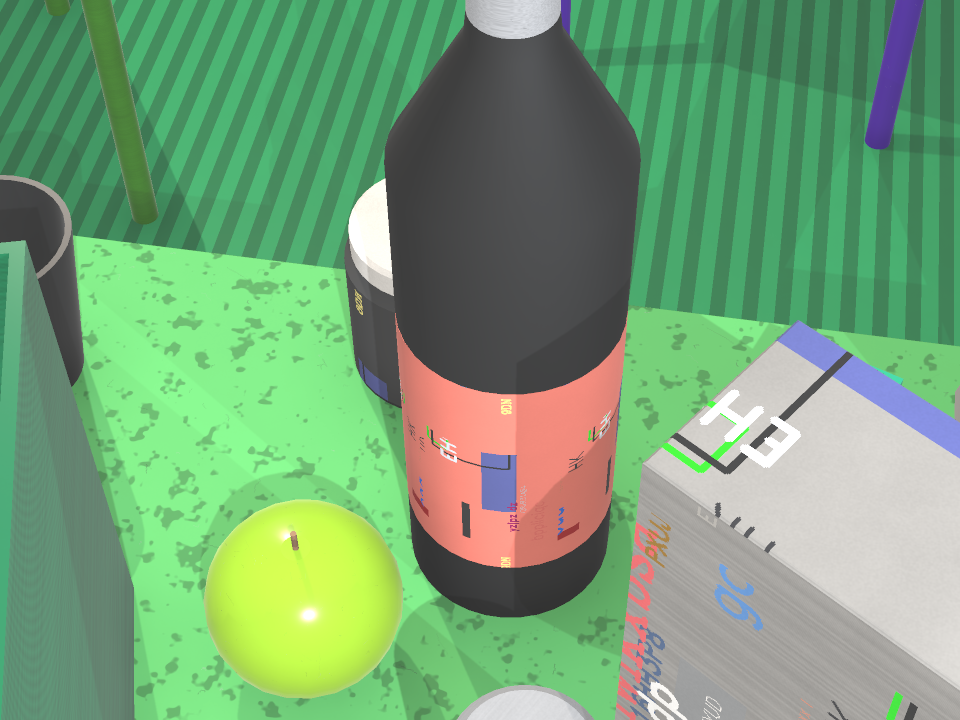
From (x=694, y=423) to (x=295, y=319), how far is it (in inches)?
18.27

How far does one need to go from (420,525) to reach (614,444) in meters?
0.092

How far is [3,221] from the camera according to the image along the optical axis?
31.34 inches

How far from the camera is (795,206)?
1831mm

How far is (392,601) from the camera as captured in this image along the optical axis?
68.2 cm

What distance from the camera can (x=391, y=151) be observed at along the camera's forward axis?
0.577 m

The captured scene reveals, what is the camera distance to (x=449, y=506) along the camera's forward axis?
2.240 ft

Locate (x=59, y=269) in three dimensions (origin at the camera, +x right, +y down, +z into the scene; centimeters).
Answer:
(-18.6, -4.0, 75.2)

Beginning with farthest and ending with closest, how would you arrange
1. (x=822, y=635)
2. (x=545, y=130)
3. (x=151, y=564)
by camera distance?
(x=151, y=564) → (x=545, y=130) → (x=822, y=635)

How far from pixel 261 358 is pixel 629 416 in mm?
181

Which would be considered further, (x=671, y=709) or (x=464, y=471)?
(x=464, y=471)

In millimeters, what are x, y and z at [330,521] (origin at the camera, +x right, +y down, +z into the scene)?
(-60, 65, 682)

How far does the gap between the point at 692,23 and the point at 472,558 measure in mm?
1431

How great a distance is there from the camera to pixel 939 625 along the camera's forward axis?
0.369m

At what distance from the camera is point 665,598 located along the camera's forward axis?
1.408 feet

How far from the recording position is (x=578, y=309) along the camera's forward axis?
1.932 ft

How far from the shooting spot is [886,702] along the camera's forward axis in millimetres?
383

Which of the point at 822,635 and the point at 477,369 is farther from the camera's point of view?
the point at 477,369

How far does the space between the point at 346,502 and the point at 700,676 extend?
0.354m

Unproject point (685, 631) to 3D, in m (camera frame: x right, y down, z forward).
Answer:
(0.052, 0.069, 0.432)

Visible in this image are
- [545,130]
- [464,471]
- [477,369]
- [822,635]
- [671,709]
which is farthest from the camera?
[464,471]

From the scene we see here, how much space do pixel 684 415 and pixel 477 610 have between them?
145 millimetres
